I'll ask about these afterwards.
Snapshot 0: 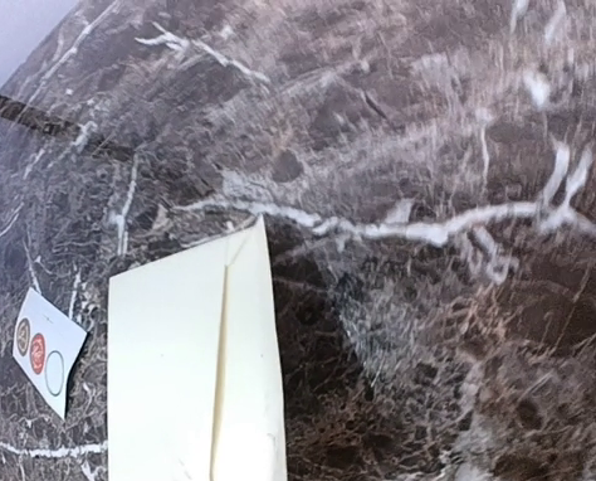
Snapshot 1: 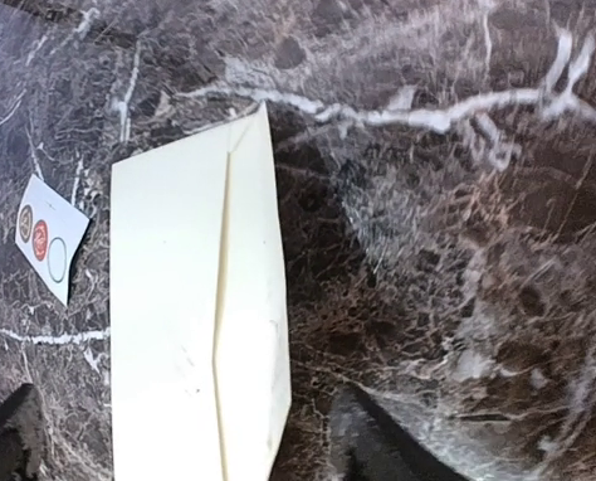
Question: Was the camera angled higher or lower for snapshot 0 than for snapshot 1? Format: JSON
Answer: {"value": "higher"}

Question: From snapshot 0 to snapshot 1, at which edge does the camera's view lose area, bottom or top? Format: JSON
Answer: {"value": "top"}

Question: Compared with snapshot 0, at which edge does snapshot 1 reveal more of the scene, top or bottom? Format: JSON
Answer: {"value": "bottom"}

